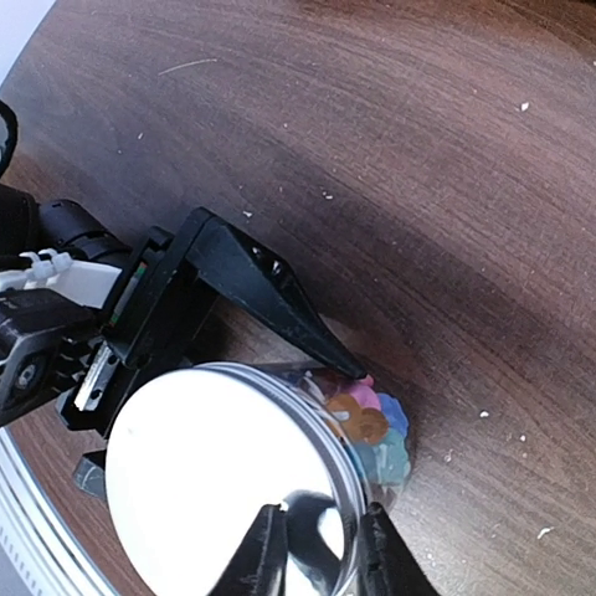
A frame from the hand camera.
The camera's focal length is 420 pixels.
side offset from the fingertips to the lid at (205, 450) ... Left 31 mm.
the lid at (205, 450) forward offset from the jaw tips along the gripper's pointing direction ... 17 mm.
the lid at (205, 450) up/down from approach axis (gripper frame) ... Up 6 mm.
